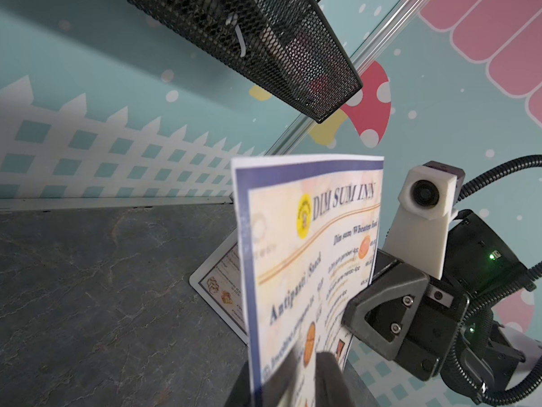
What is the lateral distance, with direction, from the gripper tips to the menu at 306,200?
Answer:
right: 0.6 cm
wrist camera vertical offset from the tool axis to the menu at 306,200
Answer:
up: 5.0 cm
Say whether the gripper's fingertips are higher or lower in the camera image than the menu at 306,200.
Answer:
lower
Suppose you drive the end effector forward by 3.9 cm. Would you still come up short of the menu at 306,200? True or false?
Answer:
false
